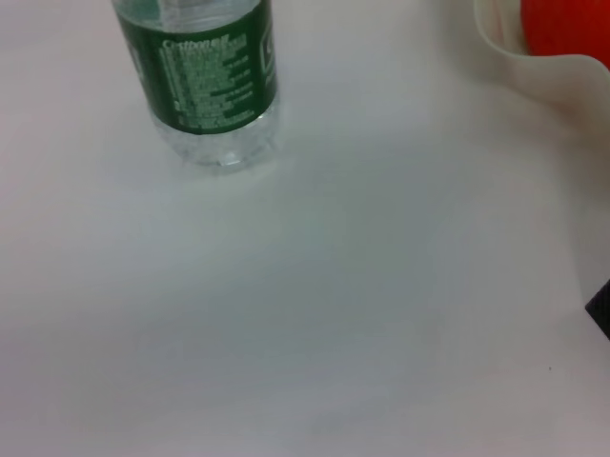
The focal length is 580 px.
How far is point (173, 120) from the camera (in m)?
0.240
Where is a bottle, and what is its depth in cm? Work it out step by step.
Location: (202, 86)
Edge pixels: (143, 88), (275, 78)
Apparent size = √((275 - 143)² + (88 - 78)²) = 132 px
Actual size ≈ 5.4 cm
Distance = focal length · actual size / apparent size = 580 · 5.4 / 132 = 23.7 cm
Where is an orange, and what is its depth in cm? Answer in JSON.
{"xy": [572, 23], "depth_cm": 26.0}
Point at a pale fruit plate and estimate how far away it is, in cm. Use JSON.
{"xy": [534, 69], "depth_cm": 24.3}
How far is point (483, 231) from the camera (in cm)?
24.9
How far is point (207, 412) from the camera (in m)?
0.211
